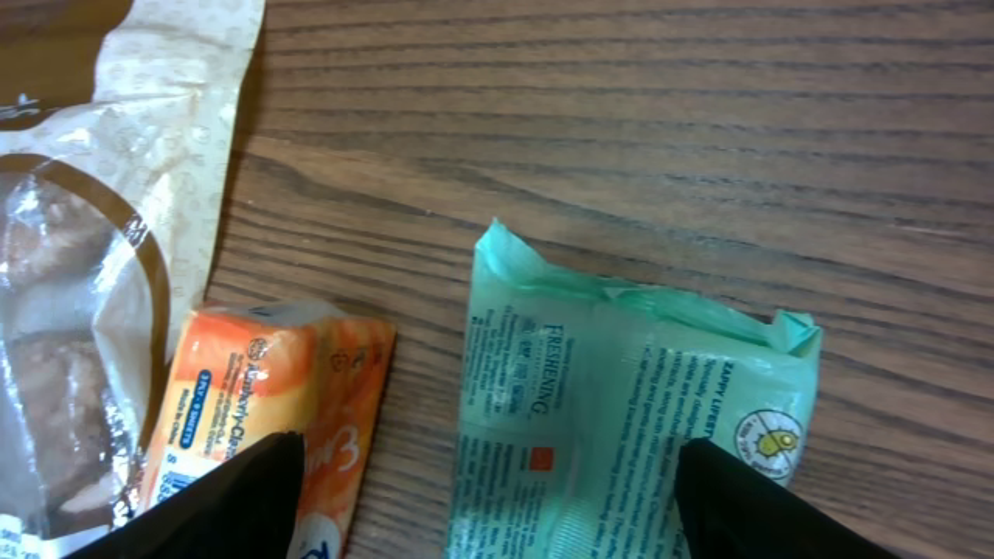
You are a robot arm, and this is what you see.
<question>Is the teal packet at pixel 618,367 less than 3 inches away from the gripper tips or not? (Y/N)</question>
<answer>Y</answer>
